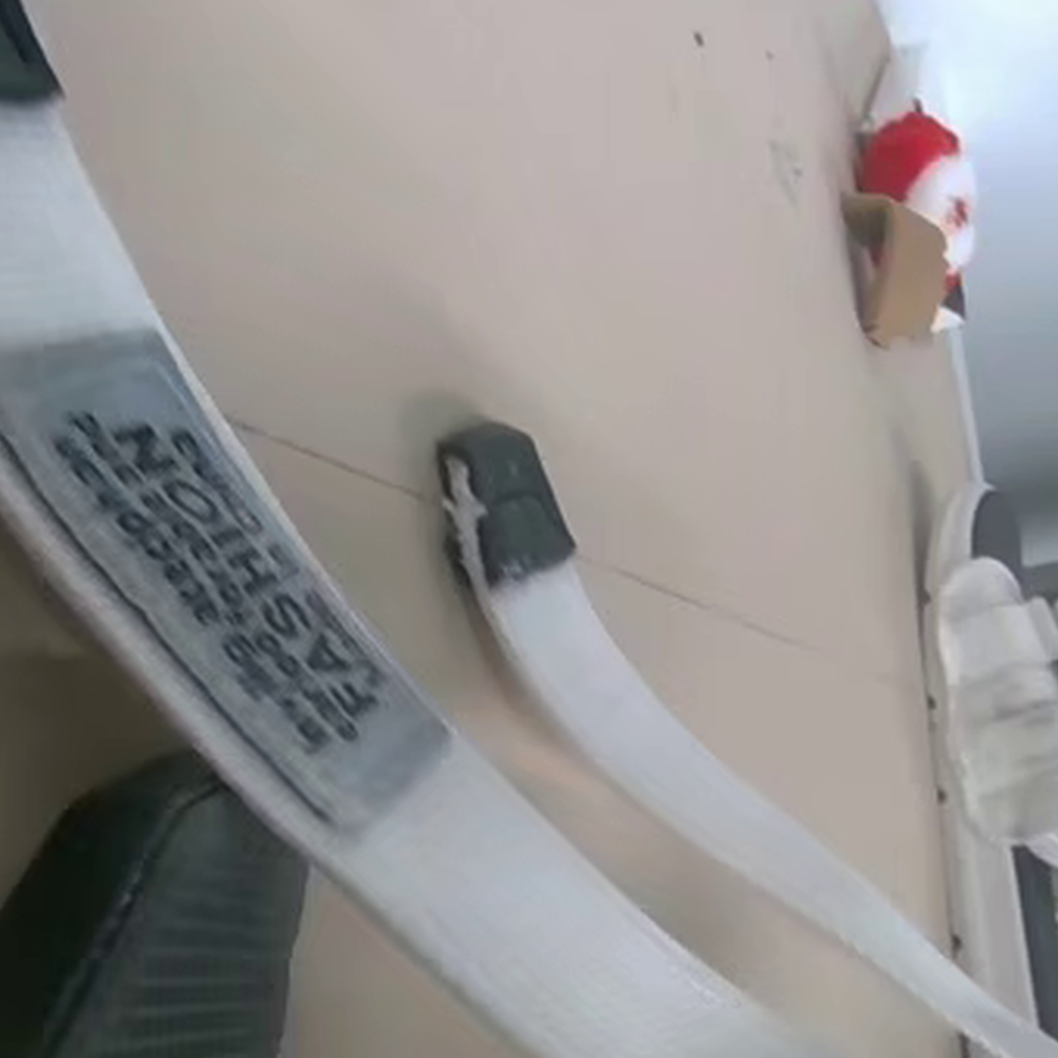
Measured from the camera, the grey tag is 7.6 centimeters away.
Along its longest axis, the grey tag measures 3.6 centimeters.
